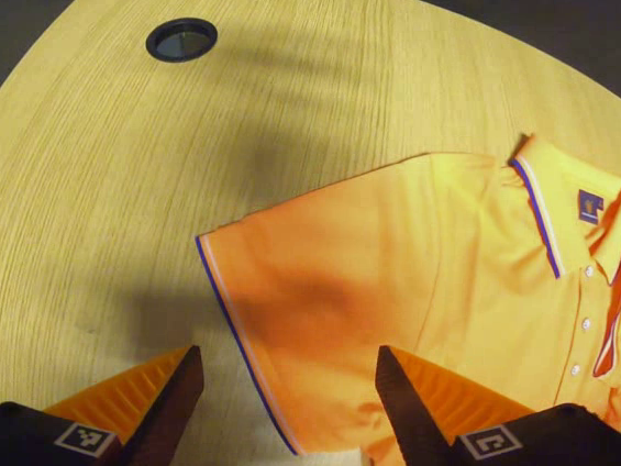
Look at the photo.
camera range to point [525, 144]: 25.5 cm
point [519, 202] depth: 24.4 cm
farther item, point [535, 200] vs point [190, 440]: point [535, 200]
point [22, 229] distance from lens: 17.8 cm
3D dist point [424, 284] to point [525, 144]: 17.0 cm
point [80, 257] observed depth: 18.5 cm
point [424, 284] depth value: 21.8 cm
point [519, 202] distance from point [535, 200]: 1.6 cm
